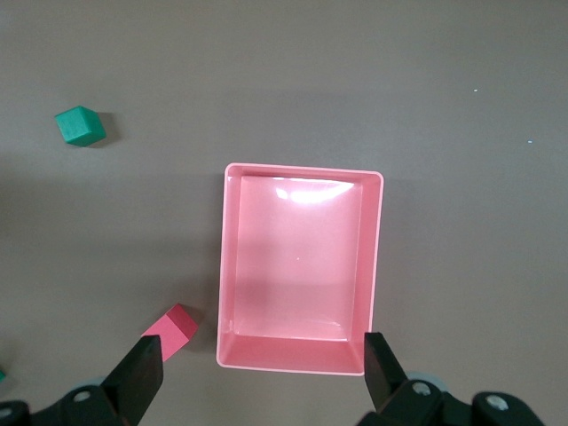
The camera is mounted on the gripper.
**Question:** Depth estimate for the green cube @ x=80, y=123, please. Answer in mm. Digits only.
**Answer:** 567

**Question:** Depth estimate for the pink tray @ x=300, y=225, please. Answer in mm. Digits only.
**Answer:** 617

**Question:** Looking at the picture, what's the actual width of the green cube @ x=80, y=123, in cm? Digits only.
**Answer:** 6.2

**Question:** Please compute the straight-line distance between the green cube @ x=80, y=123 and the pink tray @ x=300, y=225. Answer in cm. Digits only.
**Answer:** 40.9

